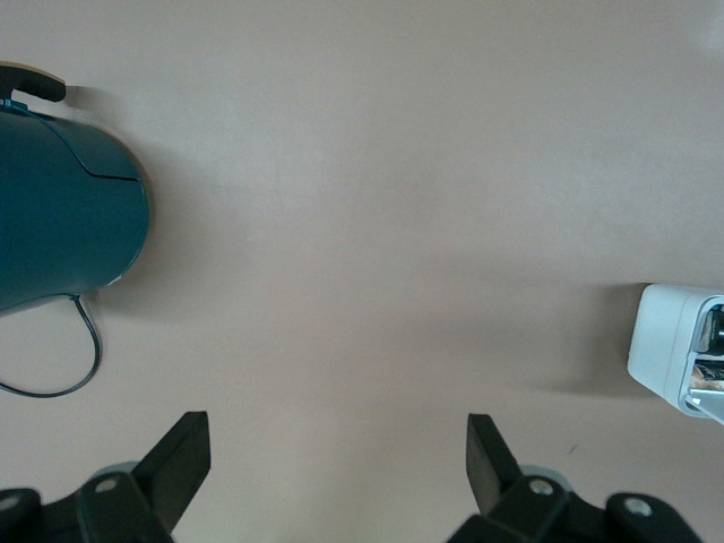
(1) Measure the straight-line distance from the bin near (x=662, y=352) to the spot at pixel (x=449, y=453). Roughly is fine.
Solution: about 0.32 m
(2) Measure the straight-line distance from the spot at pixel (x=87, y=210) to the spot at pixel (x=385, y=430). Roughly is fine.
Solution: about 0.48 m
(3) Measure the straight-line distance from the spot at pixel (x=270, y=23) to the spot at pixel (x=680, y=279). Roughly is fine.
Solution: about 0.66 m
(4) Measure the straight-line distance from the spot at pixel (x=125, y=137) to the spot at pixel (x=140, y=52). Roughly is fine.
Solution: about 0.11 m
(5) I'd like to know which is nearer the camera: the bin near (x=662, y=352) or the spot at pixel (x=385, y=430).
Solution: the bin near (x=662, y=352)
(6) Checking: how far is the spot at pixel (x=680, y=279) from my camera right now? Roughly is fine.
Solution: about 0.62 m
